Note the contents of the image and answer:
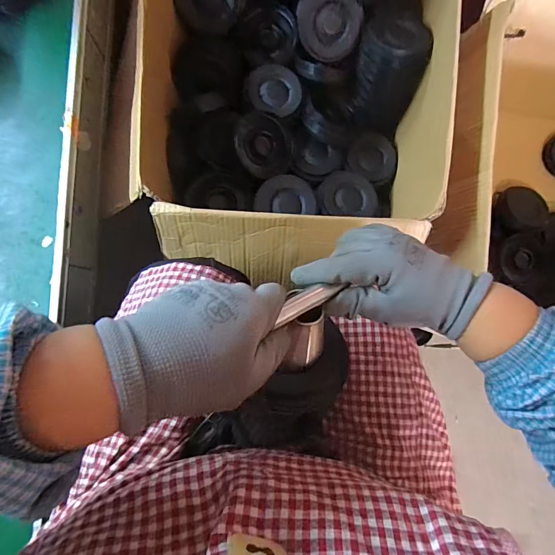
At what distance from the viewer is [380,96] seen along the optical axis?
0.732 m

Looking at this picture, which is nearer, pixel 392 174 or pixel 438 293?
pixel 438 293

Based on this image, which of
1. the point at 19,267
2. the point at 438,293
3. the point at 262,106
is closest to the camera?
the point at 438,293

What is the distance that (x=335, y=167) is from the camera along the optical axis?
75.1 centimetres

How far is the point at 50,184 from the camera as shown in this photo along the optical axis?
0.481m

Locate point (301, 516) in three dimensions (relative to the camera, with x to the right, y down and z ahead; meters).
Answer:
(0.015, 0.151, 0.225)

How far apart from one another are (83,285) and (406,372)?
521 mm

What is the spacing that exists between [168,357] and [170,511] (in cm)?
12.9

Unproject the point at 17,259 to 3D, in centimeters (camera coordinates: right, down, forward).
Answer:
(-33.8, -2.3, 47.5)

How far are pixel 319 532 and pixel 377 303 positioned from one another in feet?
0.537

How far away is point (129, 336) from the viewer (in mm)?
188

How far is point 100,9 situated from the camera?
2.083 ft

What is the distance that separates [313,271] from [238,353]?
12.1 centimetres

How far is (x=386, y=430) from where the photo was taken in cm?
36.6

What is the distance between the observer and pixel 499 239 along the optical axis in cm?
88.7

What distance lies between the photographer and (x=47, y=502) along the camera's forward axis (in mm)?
180

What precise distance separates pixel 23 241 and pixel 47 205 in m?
0.056

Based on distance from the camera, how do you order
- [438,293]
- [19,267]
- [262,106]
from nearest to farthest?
[438,293]
[19,267]
[262,106]

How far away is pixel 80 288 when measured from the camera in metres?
0.596

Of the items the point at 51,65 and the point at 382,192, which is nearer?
the point at 51,65

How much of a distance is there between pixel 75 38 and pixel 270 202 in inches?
14.65

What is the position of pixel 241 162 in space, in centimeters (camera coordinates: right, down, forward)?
(-6.9, -22.5, 70.3)
